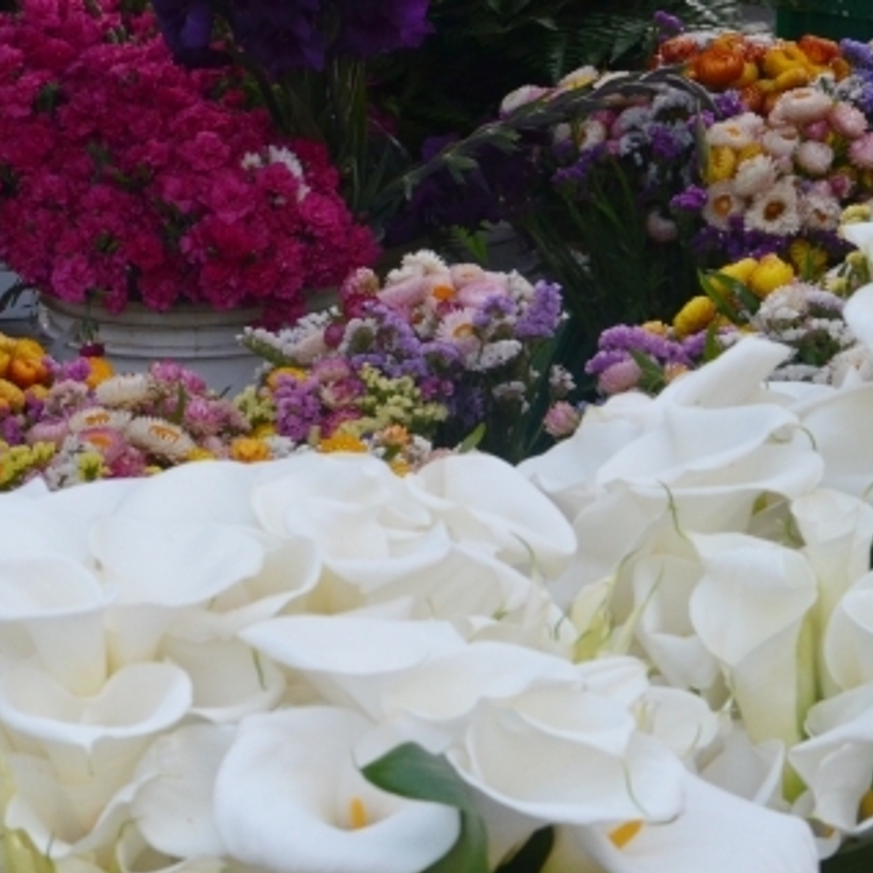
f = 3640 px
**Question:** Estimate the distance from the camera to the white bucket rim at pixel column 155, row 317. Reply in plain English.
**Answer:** Looks like 12.6 feet.

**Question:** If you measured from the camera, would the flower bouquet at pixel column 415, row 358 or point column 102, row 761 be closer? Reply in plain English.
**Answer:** Point column 102, row 761 is nearer.

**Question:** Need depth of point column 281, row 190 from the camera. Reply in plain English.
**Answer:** The camera is 12.3 feet from point column 281, row 190.

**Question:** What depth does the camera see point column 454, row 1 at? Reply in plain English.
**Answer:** Depth: 14.1 feet.

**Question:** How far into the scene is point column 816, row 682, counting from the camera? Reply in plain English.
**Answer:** Estimated at 7.5 feet.

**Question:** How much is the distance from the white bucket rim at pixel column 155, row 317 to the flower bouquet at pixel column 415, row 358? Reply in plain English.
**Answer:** Roughly 2.0 feet.

